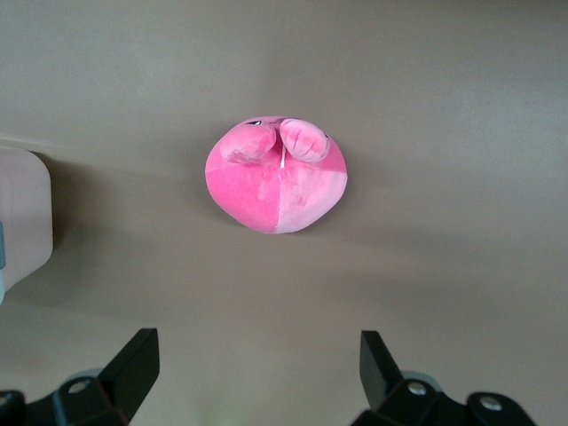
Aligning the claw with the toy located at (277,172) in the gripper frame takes 0 centimeters to the right and 8 centimeters up.
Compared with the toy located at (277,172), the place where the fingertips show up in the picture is lower.
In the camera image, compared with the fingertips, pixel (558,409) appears lower.
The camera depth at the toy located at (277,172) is 38 centimeters.
